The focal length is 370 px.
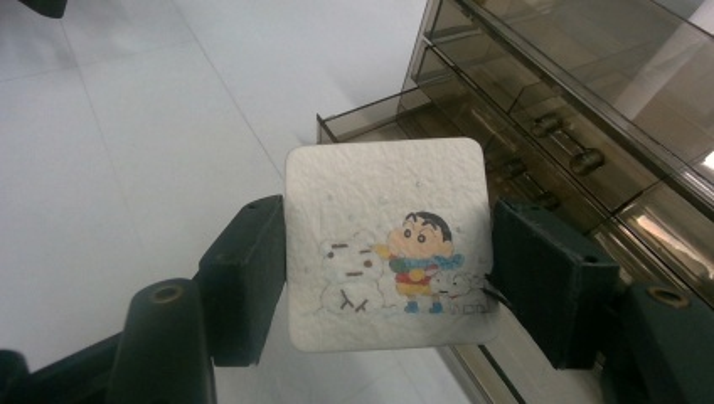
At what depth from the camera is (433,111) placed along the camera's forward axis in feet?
0.814

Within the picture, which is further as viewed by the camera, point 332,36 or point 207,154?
point 332,36

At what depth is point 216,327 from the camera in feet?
0.223

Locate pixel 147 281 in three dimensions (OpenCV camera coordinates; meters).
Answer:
(-0.112, 0.043, 0.196)

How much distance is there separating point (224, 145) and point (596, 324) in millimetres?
237

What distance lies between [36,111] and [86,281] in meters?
0.142

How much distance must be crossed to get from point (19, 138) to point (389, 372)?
10.74 inches

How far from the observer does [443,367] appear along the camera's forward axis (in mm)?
188

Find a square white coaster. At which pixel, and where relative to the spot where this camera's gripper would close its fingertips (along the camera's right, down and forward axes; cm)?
(388, 244), offset (-0.1, 0.4, -2.1)

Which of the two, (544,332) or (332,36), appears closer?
(544,332)

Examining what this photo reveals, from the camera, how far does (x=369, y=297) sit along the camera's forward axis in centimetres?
8.9

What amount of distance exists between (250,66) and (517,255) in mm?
280

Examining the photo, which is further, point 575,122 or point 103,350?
point 575,122

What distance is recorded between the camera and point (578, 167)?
162mm

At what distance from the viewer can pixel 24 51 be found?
0.916 ft

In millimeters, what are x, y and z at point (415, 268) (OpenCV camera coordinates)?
(14, 16, 90)

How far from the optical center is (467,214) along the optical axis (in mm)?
93

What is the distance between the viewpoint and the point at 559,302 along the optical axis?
0.069 meters
